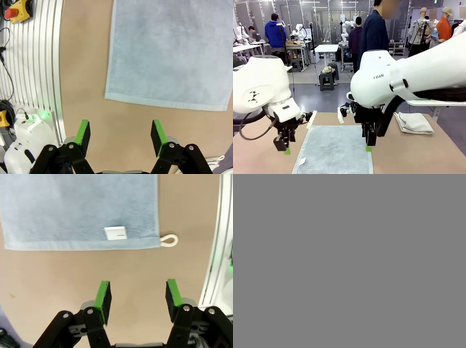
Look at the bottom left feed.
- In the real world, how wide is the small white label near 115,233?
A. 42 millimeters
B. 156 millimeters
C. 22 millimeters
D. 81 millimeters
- C. 22 millimeters
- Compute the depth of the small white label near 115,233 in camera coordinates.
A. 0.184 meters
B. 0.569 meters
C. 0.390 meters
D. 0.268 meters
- D. 0.268 meters
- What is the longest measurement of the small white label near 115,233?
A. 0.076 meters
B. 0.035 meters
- B. 0.035 meters
